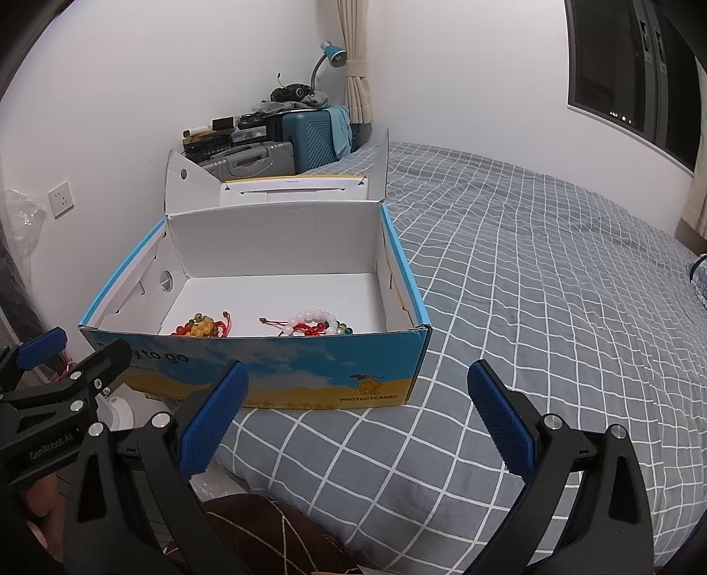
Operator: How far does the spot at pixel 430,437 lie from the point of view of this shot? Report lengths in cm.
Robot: 22.3
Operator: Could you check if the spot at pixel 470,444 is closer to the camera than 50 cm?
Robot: yep
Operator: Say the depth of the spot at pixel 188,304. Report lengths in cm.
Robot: 36.2
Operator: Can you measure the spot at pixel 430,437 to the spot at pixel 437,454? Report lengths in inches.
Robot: 0.8
